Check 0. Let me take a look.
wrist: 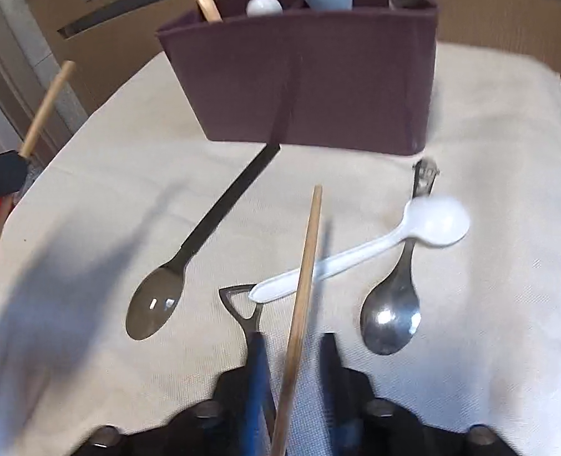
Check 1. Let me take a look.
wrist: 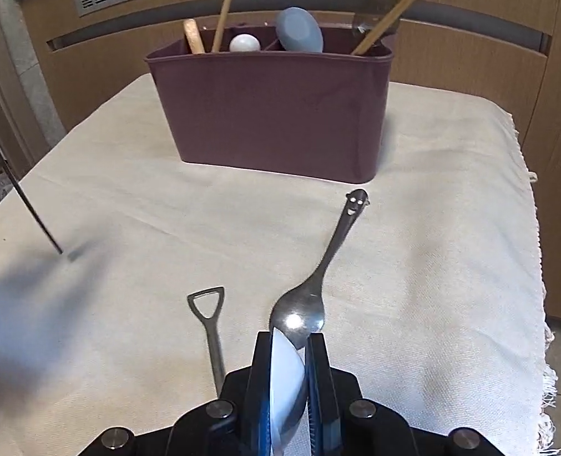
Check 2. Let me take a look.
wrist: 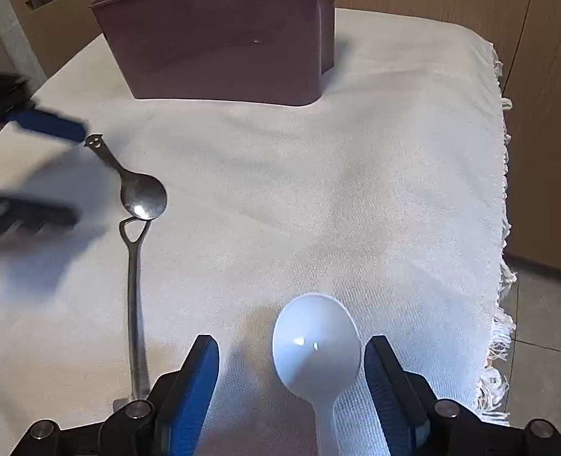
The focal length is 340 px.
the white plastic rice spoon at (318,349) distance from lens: 13.1 centimeters.
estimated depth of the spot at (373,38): 30.1 centimeters.
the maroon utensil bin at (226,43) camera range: 21.1 centimeters.
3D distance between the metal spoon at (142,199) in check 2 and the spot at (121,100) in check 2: 14.7 centimeters.
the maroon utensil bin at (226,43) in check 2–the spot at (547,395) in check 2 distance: 82.8 centimeters.
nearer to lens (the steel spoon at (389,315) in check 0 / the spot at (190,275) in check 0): The steel spoon at (389,315) in check 0.
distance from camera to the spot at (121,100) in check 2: 28.9 centimeters.
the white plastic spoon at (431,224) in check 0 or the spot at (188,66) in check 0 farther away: The spot at (188,66) in check 0.
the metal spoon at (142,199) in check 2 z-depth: 20.9 centimeters.
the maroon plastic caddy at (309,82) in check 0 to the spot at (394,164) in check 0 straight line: 7.8 centimeters.
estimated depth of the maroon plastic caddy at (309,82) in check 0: 20.1 centimeters.
